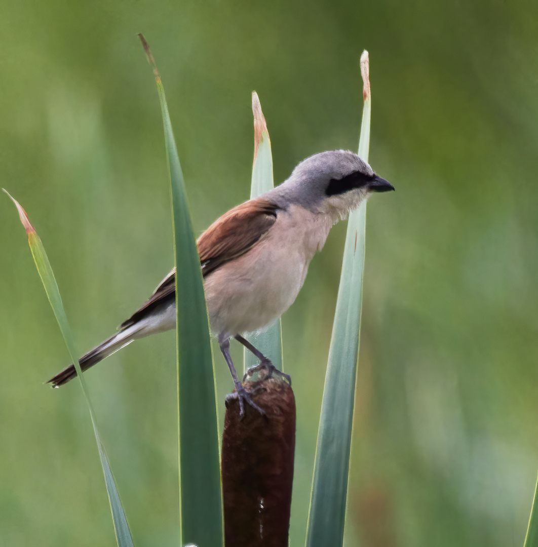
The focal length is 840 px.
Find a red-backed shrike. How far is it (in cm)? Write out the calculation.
Pixel: (257, 257)
Edges: (54, 385), (366, 163)
Span in pixels = sqrt((366 - 54)^2 + (385 - 163)^2) = 383 px
Real span ≈ 16.7 cm
Distance = focal length * real span / span in pixels = 840 * 16.7 / 383 = 36.6 cm
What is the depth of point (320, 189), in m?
0.37
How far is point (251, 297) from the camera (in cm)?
35.6
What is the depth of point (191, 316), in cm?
25.9
